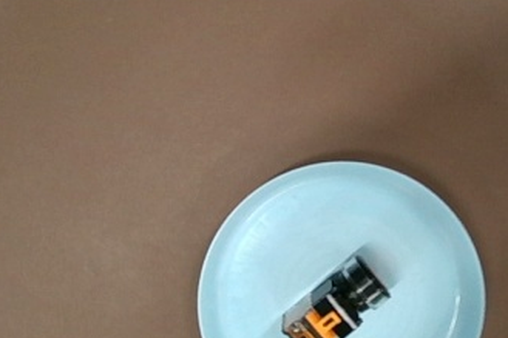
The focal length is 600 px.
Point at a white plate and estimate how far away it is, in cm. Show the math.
Position in the image: (311, 218)
Edges: (198, 301), (484, 301)
Span in the image = 484 − 198 = 286 px
Real span ≈ 18.6 cm
Distance = focal length × real span / span in the image = 600 × 18.6 / 286 = 39.0 cm
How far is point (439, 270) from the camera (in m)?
0.397
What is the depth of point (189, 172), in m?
0.397
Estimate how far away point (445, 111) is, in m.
0.400
